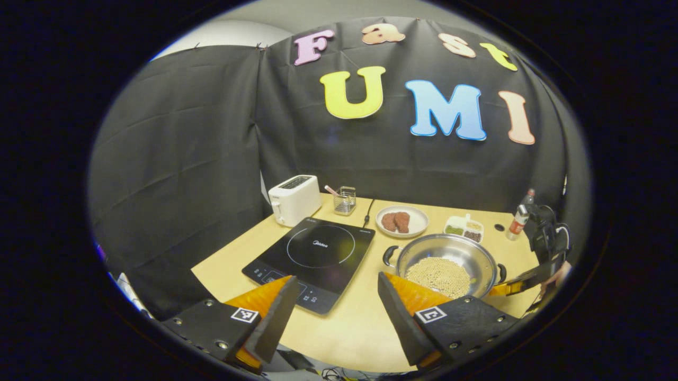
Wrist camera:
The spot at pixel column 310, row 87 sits 76.3 centimeters from the camera.
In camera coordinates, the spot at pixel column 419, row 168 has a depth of 73.4 centimeters.
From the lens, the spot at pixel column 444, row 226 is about 58.0 centimeters away.
